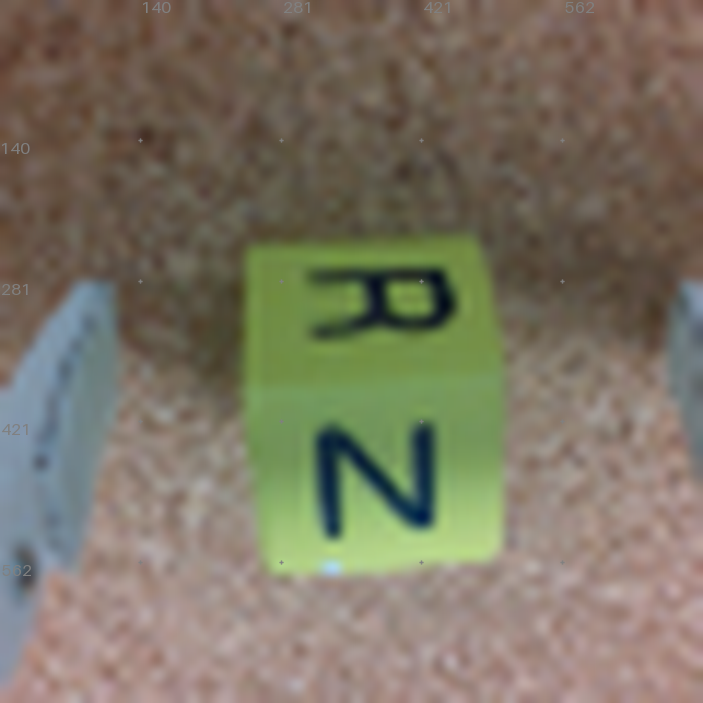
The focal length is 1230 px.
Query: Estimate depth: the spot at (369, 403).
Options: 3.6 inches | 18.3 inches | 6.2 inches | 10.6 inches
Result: 6.2 inches
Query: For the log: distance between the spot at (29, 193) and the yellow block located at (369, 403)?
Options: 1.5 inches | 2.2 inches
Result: 2.2 inches
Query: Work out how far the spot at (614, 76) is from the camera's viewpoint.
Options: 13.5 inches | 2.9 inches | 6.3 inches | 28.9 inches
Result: 6.3 inches
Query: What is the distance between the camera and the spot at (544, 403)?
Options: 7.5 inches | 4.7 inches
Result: 7.5 inches
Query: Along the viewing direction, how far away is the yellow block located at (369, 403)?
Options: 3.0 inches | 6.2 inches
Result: 6.2 inches
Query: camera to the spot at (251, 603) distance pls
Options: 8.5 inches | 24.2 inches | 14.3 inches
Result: 8.5 inches
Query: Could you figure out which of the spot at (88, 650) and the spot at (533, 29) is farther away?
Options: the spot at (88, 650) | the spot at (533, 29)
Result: the spot at (88, 650)
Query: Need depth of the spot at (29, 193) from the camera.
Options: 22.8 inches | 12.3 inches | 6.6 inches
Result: 6.6 inches
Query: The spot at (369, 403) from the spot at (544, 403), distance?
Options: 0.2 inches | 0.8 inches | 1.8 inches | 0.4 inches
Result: 1.8 inches
